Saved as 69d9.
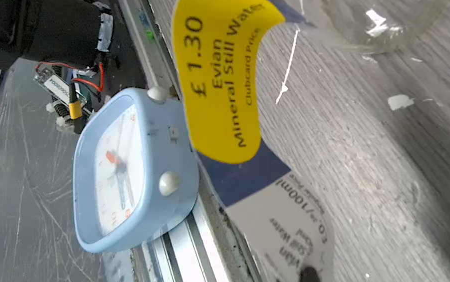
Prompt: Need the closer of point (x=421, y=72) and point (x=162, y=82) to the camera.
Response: point (x=421, y=72)

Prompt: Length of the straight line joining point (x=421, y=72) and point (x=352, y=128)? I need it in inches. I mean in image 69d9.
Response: 1.5in

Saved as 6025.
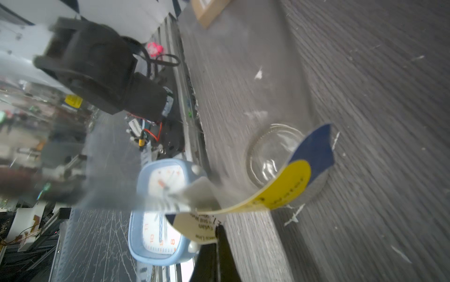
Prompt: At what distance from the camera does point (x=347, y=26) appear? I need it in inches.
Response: 5.2in

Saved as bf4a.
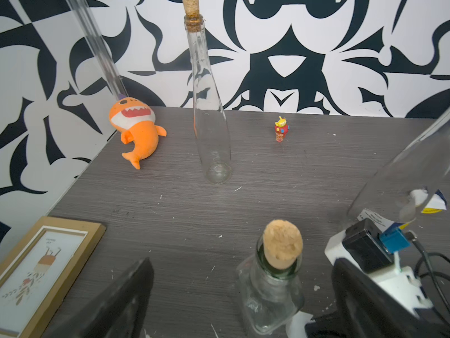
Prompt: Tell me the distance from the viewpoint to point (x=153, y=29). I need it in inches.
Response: 22.5in

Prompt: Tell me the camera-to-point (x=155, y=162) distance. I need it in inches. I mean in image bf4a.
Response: 21.1in

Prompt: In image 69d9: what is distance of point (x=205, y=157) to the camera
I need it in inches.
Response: 3.5in

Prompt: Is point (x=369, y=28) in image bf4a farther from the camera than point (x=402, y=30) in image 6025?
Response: yep

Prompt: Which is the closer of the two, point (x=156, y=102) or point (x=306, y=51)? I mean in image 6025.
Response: point (x=306, y=51)

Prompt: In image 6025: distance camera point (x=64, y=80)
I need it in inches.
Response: 6.7in

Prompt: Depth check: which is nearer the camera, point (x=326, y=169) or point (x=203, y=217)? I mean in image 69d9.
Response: point (x=326, y=169)

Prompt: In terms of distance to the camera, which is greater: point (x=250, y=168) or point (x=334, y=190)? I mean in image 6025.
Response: point (x=250, y=168)

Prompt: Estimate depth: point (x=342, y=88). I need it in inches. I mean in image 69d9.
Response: 6.1in

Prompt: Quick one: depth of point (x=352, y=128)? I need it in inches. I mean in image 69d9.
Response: 5.9in

